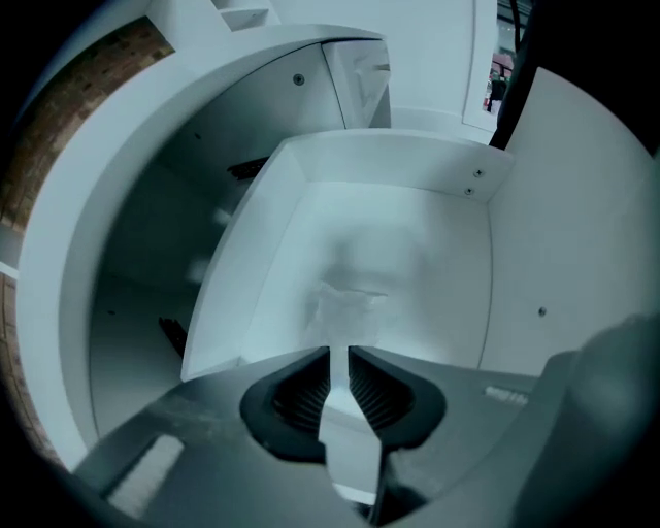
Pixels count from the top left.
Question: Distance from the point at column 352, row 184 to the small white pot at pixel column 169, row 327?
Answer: I can't answer that: there isn't a small white pot in the photo.

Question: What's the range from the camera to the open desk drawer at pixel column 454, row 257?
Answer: 150 millimeters

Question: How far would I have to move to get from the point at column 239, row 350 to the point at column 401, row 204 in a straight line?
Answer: 300 millimeters

